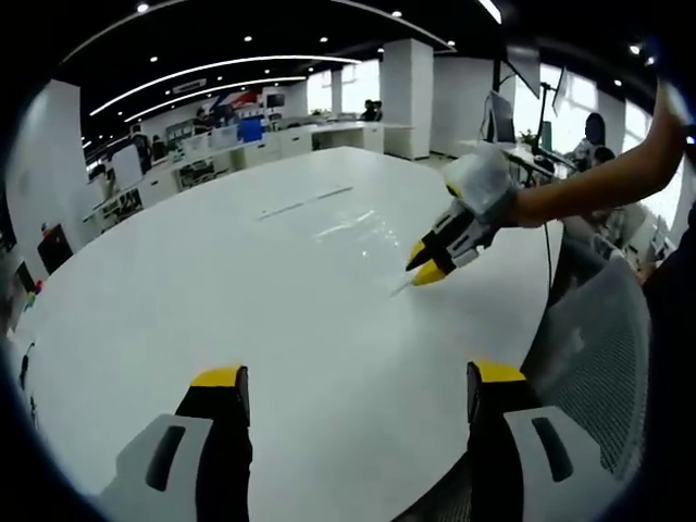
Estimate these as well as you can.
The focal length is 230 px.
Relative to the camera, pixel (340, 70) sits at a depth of 183.0 in.
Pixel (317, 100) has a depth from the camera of 217.7 in.
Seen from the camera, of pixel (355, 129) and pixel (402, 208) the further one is pixel (355, 129).
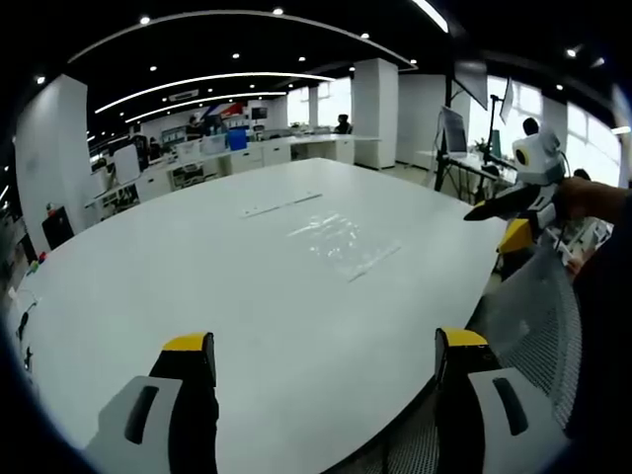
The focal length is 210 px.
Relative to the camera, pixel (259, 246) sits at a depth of 18.0 in.
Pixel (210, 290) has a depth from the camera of 13.1 in.
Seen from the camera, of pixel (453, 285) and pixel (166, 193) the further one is pixel (166, 193).
